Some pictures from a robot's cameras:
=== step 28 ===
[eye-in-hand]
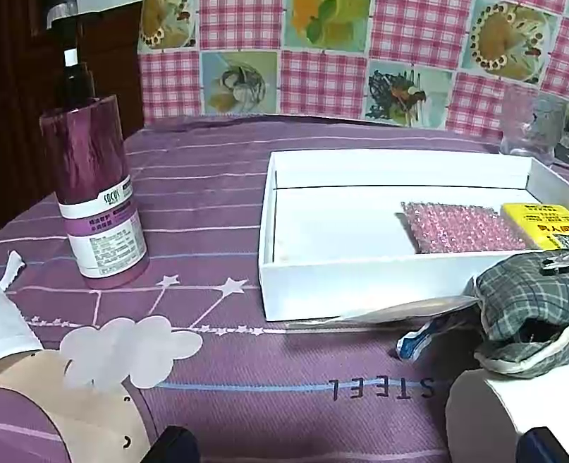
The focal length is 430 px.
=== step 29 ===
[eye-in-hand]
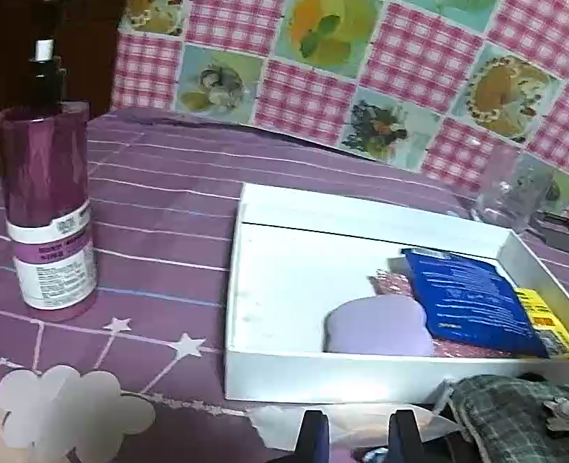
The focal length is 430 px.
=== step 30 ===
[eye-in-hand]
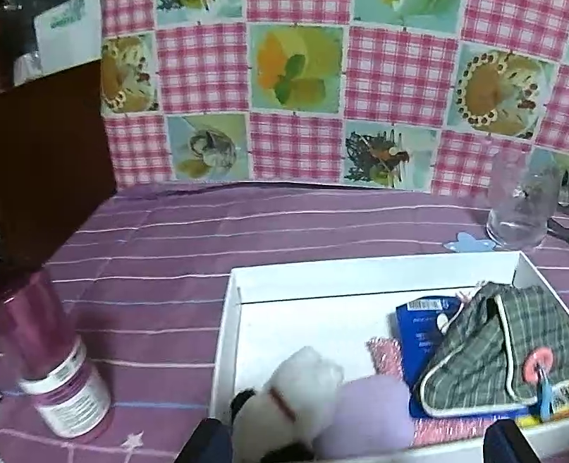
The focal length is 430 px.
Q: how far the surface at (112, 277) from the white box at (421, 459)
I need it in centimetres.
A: 38.5 centimetres
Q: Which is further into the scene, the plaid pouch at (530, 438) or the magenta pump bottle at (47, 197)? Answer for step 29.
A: The magenta pump bottle
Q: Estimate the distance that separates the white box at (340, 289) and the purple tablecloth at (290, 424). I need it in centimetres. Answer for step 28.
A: 8.4 centimetres
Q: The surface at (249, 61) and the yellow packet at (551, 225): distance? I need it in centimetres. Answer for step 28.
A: 48.0 centimetres
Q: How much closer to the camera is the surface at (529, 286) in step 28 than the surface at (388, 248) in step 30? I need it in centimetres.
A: 32.7 centimetres
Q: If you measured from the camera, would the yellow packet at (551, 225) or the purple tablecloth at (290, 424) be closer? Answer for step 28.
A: The purple tablecloth
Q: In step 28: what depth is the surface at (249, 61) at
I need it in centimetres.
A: 61.0 centimetres
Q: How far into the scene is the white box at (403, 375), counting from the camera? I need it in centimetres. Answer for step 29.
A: 21.4 centimetres
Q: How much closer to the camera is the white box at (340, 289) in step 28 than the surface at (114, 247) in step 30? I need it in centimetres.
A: 29.1 centimetres
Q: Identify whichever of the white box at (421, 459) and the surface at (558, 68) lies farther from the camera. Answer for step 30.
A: The surface at (558, 68)
